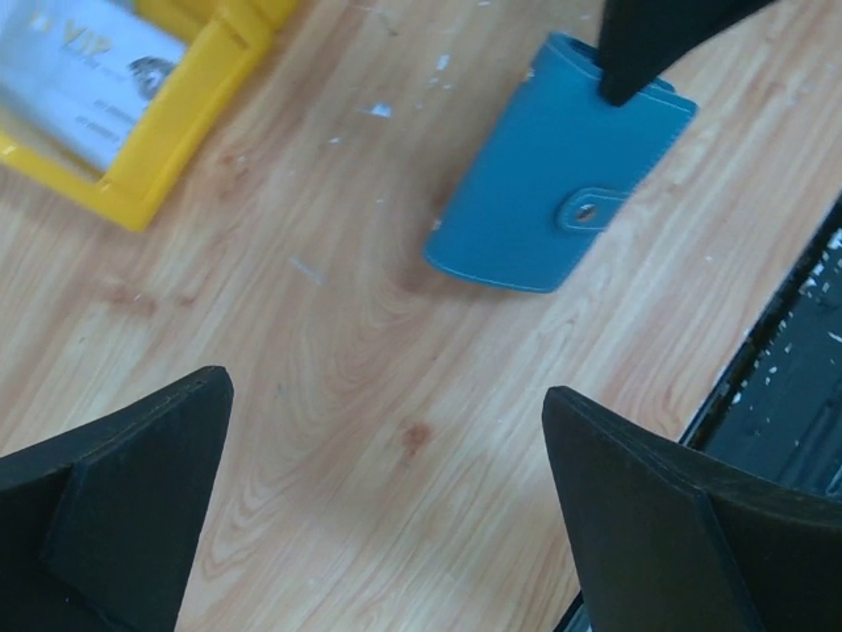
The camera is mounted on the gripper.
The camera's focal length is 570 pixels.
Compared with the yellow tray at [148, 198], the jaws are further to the right in the image.
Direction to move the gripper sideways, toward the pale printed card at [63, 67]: left.
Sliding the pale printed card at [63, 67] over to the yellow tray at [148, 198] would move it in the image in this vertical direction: down.
